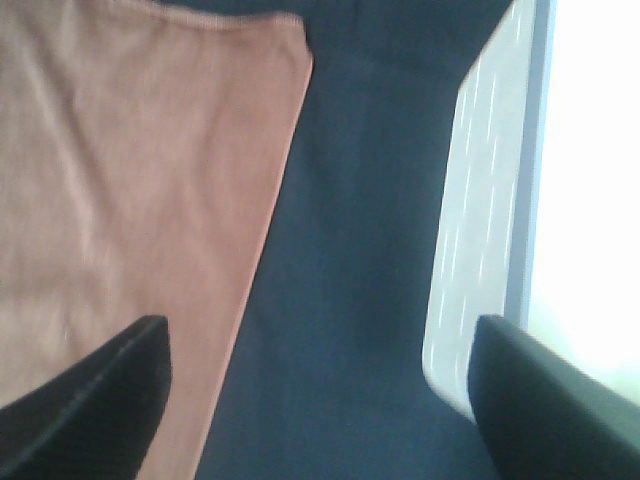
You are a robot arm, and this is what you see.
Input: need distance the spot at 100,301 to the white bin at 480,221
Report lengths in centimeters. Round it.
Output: I get 32 cm.
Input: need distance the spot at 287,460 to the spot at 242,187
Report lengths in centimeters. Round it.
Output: I get 24 cm.
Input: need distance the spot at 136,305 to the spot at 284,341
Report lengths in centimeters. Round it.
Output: I get 13 cm.
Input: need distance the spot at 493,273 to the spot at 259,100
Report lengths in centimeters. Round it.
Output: I get 28 cm.
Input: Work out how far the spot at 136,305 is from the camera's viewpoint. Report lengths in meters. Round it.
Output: About 0.43 m from the camera.
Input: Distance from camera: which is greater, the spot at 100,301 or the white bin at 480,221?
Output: The spot at 100,301 is deeper.
